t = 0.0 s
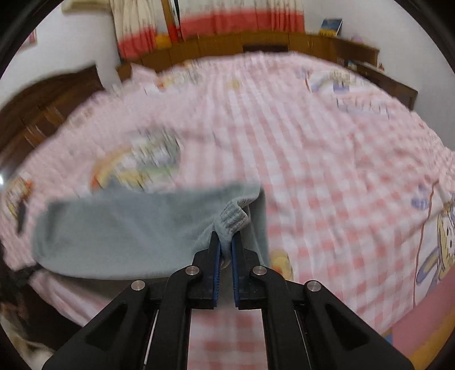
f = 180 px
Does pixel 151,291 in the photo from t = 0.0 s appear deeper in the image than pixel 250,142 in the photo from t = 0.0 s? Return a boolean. false
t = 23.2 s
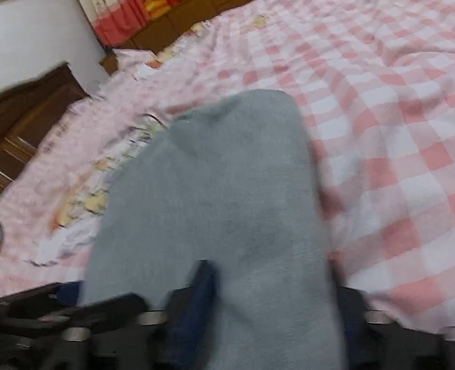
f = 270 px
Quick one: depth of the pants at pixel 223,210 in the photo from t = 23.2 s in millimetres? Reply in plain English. I'd estimate 130 millimetres.
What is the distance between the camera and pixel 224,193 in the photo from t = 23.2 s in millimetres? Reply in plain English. Around 135 millimetres.
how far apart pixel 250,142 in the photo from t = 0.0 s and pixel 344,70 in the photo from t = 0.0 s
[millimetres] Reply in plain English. Best guess: 571 millimetres.
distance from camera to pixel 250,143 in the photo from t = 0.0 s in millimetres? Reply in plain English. Roughly 322 millimetres from the viewpoint.
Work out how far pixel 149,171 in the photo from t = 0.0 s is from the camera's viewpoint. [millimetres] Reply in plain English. Its depth is about 316 millimetres.
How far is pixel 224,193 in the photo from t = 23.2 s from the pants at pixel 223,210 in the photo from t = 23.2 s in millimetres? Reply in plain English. Somewhere around 10 millimetres.
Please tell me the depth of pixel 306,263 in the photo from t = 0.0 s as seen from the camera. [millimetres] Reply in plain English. About 175 millimetres.
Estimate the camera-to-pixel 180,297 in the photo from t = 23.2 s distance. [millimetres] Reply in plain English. I'd estimate 92 millimetres.
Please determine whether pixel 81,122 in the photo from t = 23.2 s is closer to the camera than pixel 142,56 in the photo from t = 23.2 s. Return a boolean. true
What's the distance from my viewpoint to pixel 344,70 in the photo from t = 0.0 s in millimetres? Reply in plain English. 447 millimetres or so.
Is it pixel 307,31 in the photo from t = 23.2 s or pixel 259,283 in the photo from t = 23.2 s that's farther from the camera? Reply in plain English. Pixel 307,31 in the photo from t = 23.2 s is further.
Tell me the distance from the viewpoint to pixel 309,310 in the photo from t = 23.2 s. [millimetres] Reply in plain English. Depth: 85 millimetres.
